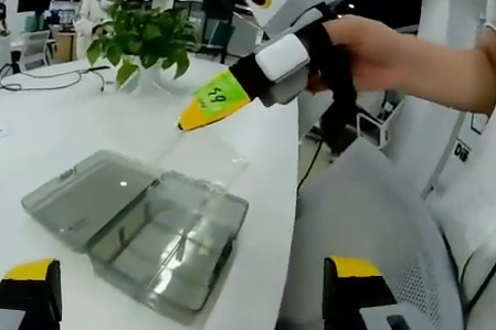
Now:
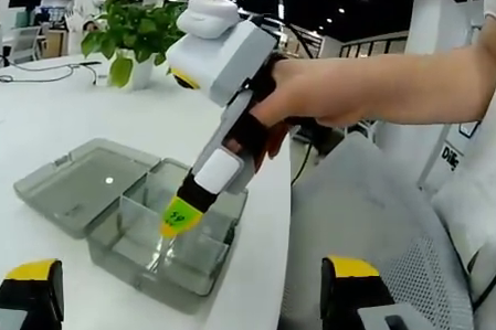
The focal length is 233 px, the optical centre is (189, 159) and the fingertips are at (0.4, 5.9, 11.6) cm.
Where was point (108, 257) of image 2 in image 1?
[109, 271]
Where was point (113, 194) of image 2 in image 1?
[115, 208]
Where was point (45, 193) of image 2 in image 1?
[51, 207]
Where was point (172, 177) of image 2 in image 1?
[174, 190]
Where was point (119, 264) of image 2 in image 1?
[120, 277]
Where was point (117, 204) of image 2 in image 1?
[119, 218]
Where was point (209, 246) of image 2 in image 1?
[207, 259]
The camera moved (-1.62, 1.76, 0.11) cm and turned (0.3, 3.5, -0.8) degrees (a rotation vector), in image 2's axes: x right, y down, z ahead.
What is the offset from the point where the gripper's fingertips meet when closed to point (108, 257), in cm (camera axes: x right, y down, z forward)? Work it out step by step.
Match in image 1: (109, 271)
Lens distortion: too large to triangulate
Depth ≈ 17.1 cm
Right of the camera ≈ -6.6 cm
Down from the camera ≈ 8.0 cm
Offset = (right, down, depth) − fingertips = (-6.6, 8.0, 17.1) − (0.4, 5.9, 11.6) = (-7.0, 2.1, 5.5) cm
If I closed now, would that point be between the fingertips? no
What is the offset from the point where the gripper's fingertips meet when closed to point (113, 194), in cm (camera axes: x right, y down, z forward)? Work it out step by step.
Match in image 1: (115, 208)
Lens distortion: small
Without the rotation = (115, 208) rotated by (-0.3, -3.5, 0.8) degrees = (98, 209)
Parallax in x = 98 − 113 = -15 px
Pixels from centre = 98 − 189 = -91 px
Depth = (focal length × move right − pixels from centre × move ahead) ÷ parallax = (233 × (-1.62) − (-91) × 0.11) ÷ (-15) = (-377.46 − (-10.01)) ÷ (-15) = -367.45 ÷ (-15) = 24.5 cm
Right of the camera ≈ -8.4 cm
Down from the camera ≈ 3.9 cm
Offset = (right, down, depth) − fingertips = (-8.4, 3.9, 24.5) − (0.4, 5.9, 11.6) = (-8.8, -2.0, 12.9) cm
If I closed now, would that point be between the fingertips? no
